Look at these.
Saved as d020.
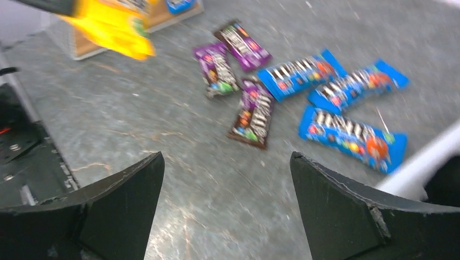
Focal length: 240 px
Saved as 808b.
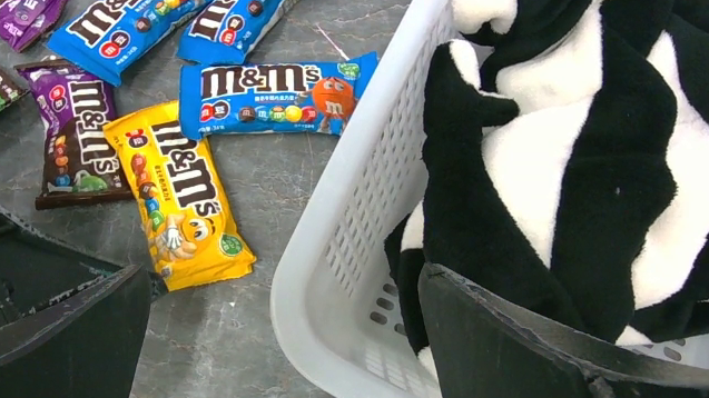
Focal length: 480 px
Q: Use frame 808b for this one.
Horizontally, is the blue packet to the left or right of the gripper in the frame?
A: left
